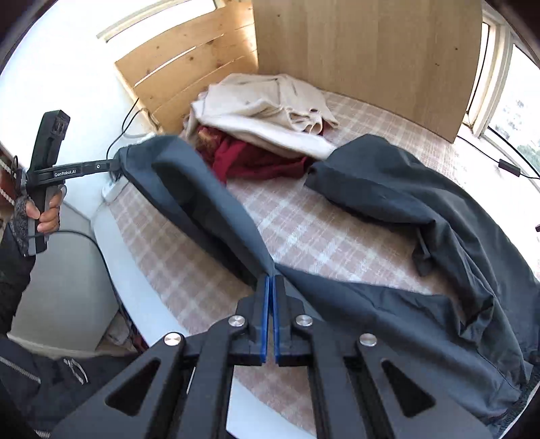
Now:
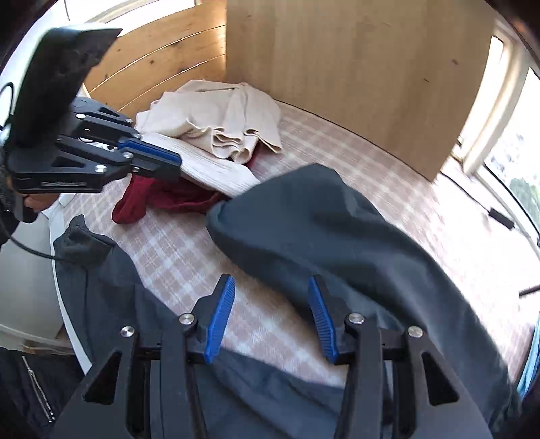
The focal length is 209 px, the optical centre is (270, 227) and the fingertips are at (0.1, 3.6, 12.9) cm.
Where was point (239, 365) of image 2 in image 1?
[359, 290]
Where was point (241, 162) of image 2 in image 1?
[314, 134]
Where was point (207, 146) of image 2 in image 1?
[285, 122]
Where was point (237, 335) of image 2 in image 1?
[347, 268]
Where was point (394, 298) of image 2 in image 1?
[450, 219]
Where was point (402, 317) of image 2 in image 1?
[458, 234]
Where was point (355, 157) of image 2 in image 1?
[394, 128]
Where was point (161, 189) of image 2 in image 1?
[242, 163]
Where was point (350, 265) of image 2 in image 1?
[420, 195]
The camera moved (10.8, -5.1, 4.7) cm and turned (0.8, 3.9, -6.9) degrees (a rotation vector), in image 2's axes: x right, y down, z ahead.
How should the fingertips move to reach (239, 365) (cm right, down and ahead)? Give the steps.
Match in image 1: (359, 290)
Lens distortion: too large to triangulate
Depth ≈ 17.5 cm
Right of the camera ≈ -3.0 cm
Down from the camera ≈ 13.8 cm
From the fingertips = (right, down, depth) - fingertips = (-3.0, 13.8, 17.5) - (0.1, 3.6, 12.9) = (-3.1, 10.2, 4.6) cm
Would closing now pinch that exact spot? no
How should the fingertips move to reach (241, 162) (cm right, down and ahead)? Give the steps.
Match in image 1: (314, 134)
Lens distortion: too large to triangulate
Depth ≈ 29.0 cm
Right of the camera ≈ -4.2 cm
Down from the camera ≈ -9.4 cm
From the fingertips = (right, down, depth) - fingertips = (-4.2, -9.4, 29.0) - (0.1, 3.6, 12.9) = (-4.3, -13.0, 16.1) cm
Would closing now pinch that exact spot? no
